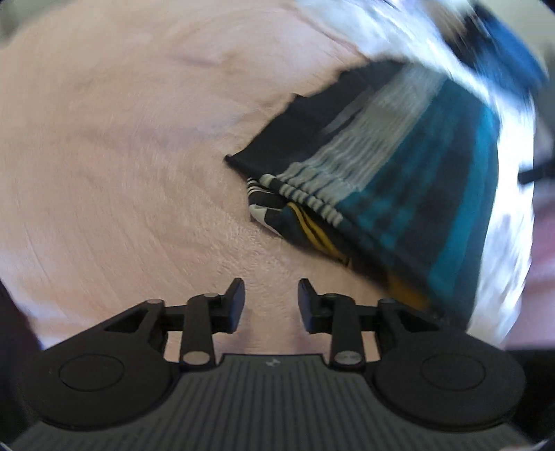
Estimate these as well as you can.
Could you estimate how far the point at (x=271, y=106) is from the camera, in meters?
roughly 0.332 m
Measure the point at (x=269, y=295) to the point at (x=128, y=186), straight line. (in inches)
roughly 8.1 in
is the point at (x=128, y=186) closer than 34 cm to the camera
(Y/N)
Y
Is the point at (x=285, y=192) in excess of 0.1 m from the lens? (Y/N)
Y
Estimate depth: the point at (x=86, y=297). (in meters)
roughly 0.212 m
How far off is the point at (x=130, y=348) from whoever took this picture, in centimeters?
roughly 5.9 cm
